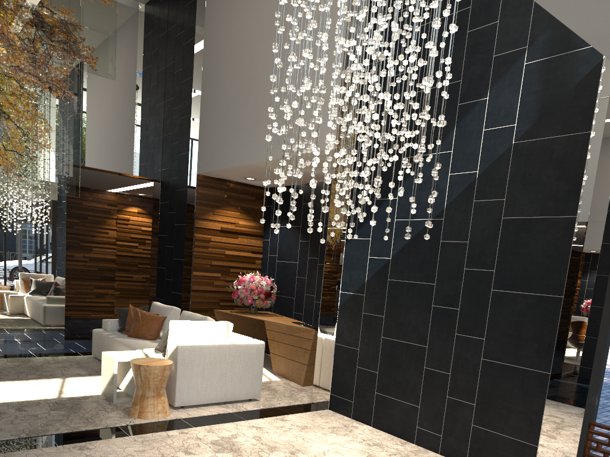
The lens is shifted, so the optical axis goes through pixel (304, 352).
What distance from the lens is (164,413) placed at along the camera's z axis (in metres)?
4.85

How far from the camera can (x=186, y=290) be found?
8.31 m

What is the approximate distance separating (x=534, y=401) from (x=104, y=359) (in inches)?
161

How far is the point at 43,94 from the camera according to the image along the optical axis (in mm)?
6840

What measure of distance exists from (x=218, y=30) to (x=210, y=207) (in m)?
2.44

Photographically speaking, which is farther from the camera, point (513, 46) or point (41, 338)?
point (41, 338)

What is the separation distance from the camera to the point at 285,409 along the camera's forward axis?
555 cm

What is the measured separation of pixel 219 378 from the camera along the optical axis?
536 cm

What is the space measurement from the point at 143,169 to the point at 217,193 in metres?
1.57

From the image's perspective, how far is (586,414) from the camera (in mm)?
3488

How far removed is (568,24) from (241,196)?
6.43 meters

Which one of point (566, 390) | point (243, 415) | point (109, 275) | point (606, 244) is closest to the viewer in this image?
point (606, 244)

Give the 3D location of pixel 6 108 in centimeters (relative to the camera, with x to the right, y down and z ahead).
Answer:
(-384, -314, 662)

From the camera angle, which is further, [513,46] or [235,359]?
[235,359]

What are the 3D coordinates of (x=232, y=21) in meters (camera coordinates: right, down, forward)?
(-0.99, -4.49, 6.97)

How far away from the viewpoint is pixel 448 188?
4.36 m

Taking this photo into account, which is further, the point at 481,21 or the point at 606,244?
the point at 481,21

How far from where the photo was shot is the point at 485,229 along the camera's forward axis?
13.5ft

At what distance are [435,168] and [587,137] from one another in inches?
41.6

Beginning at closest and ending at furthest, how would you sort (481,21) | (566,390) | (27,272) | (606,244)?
(606,244) < (566,390) < (481,21) < (27,272)

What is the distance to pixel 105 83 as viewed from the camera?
811cm

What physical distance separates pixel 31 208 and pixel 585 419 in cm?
789

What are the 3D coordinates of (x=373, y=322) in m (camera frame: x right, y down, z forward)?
(0.68, -0.29, 5.09)
